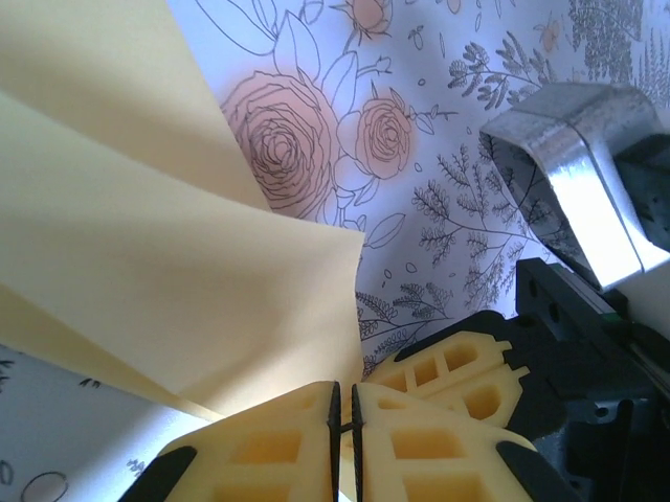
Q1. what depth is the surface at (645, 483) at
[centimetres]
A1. 10.0 centimetres.

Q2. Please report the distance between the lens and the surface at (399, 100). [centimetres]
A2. 13.8 centimetres.

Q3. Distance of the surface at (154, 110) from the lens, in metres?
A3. 0.086 metres.

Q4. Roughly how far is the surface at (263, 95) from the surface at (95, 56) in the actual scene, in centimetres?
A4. 3.8 centimetres.

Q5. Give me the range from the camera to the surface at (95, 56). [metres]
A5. 0.077 metres.

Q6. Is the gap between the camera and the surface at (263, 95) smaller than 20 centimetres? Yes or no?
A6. Yes.

